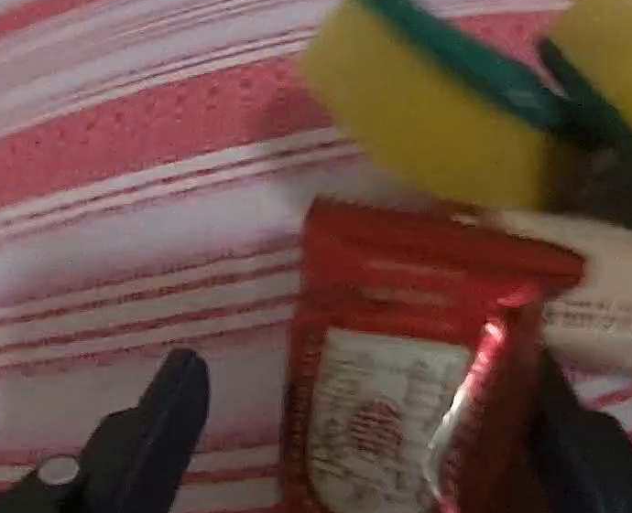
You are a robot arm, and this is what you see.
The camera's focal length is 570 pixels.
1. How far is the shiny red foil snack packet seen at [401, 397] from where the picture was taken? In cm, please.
9.3 cm
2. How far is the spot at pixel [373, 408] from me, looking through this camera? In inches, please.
3.7 in
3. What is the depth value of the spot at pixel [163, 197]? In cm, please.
20.9 cm
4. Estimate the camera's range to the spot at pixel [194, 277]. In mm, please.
183 mm
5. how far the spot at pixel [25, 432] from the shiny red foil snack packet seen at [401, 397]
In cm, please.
13.2 cm
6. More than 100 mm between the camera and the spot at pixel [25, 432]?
yes
